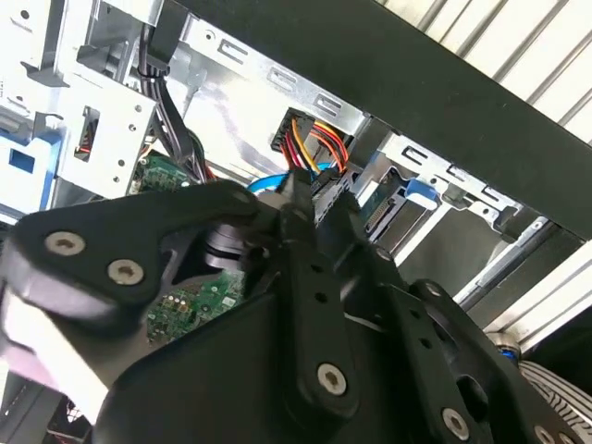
> Please report the distance between the lens and pixel <225, 43>. Use cm.
14.4 centimetres.
> Distance of pixel <108, 78> from the lens? Use cm.
Maybe 15.9 centimetres.
> What's the distance from my viewpoint to pixel <243, 65>? Use cm.
Around 15.0 centimetres.
> Estimate the true distance between pixel <381, 412> and pixel <126, 79>. Use cm.
Just about 21.2 centimetres.
> Give me the depth of pixel <381, 412>. Use cm.
Estimated at 7.0 centimetres.
> What's the depth to pixel <323, 404>? Use cm.
It's 5.8 centimetres away.
